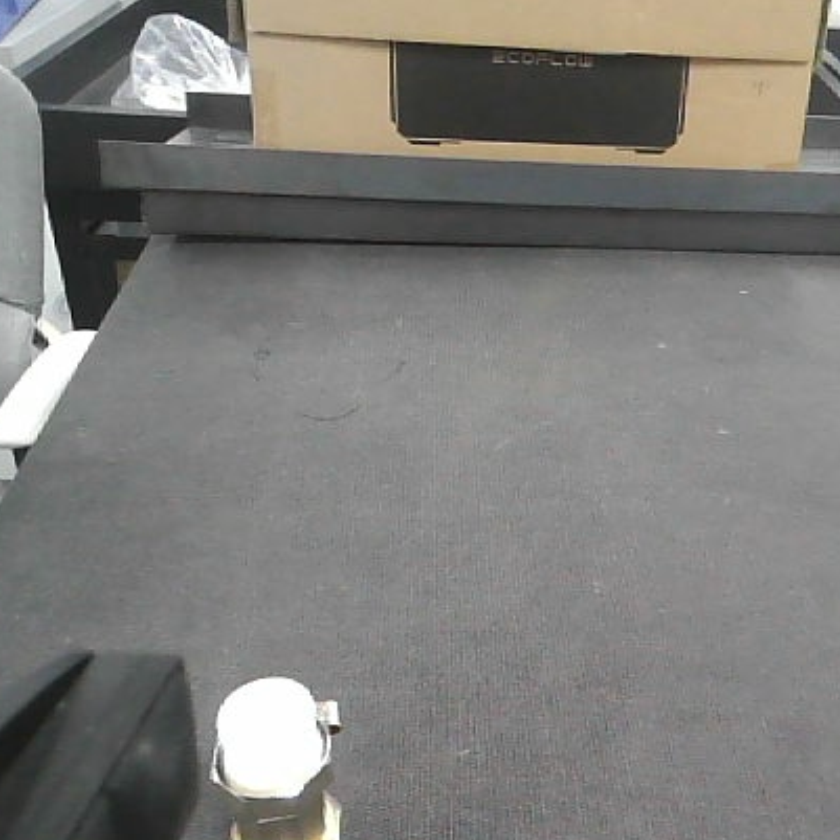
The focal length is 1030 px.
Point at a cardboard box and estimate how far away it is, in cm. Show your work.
Location: (677, 65)
Endpoints: (252, 64), (811, 64)
Apparent size = 811 - 252 = 559 px
Actual size ≈ 45.7 cm
Depth = focal length · actual size / apparent size = 1030 · 45.7 / 559 = 84.2 cm
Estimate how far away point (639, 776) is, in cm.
45.6
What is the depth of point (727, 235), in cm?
92.2
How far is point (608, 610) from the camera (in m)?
0.540
